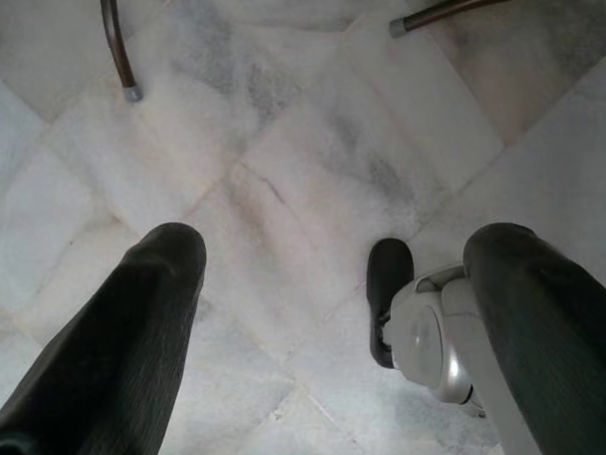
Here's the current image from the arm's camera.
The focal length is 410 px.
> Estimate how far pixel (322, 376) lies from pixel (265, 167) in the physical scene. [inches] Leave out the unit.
13.0
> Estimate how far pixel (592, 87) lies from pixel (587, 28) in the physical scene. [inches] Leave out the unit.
3.5
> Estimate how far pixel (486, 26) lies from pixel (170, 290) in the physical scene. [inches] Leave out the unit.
27.0
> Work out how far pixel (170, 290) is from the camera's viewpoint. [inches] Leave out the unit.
3.0
